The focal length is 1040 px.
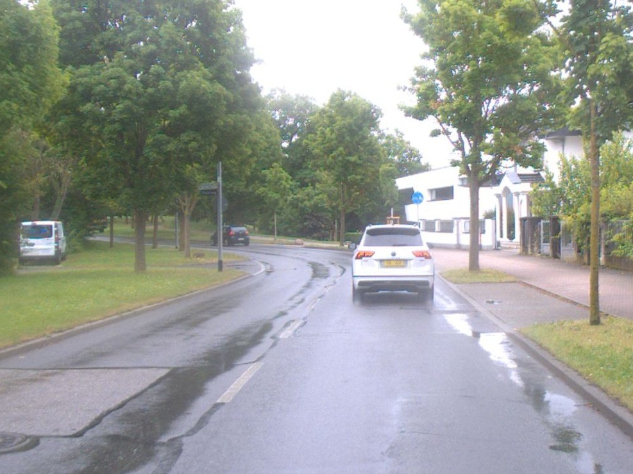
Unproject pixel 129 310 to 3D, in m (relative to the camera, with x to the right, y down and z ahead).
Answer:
(-3.63, 1.36, 20.61)

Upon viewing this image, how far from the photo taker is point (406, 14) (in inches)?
1241

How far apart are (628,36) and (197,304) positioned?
522 inches

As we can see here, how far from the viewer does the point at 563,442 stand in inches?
311

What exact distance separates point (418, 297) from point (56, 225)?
3322cm

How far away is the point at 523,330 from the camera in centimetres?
1592

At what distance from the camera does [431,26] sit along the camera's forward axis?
109ft

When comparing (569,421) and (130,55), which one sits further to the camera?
(130,55)

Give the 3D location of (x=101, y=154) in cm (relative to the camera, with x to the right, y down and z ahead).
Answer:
(-682, -252, 3378)

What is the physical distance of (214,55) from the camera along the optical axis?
35.4 m

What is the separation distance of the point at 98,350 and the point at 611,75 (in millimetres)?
7777

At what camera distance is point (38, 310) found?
19843 millimetres

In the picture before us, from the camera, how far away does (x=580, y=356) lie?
38.8ft

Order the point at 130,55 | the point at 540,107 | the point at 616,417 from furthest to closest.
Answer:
the point at 130,55 → the point at 540,107 → the point at 616,417

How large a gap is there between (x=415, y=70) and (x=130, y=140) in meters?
10.4

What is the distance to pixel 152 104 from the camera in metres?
32.4

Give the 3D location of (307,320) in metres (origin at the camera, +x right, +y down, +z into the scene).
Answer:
(-0.15, 1.47, 19.16)

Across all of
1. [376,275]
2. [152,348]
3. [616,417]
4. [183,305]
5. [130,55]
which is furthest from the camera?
[130,55]

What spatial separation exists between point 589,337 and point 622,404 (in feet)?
15.4

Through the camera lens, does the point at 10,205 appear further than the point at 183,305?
Yes

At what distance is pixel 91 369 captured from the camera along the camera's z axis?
497 inches

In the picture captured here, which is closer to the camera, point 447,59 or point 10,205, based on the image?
point 447,59

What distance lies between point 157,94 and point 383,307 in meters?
13.7
